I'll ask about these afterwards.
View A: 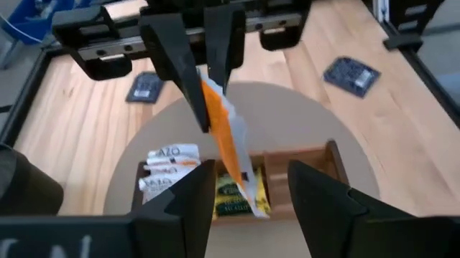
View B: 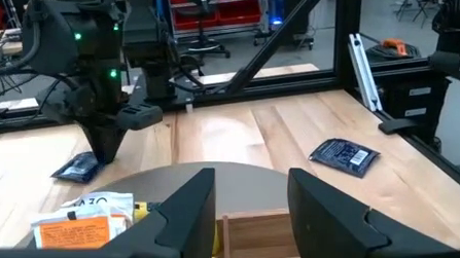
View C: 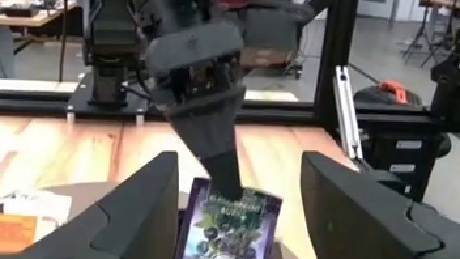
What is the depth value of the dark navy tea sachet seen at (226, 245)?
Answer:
0.310 m
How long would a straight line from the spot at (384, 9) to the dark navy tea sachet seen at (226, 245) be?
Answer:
4.944 m
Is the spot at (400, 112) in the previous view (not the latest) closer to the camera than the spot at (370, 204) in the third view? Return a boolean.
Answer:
false
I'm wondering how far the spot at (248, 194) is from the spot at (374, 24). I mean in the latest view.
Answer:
4.975 m
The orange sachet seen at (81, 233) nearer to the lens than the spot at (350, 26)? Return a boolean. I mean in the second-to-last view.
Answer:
true
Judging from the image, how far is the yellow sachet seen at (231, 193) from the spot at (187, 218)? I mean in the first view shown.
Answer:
0.198 m
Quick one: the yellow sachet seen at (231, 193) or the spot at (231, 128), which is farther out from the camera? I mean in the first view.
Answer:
the yellow sachet seen at (231, 193)
